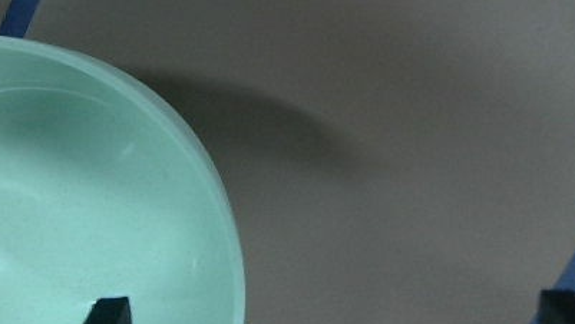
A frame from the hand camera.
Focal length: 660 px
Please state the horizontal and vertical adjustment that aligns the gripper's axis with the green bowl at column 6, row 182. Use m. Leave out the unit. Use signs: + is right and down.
(-0.116, -0.005)

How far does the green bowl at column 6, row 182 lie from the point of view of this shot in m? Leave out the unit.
0.250

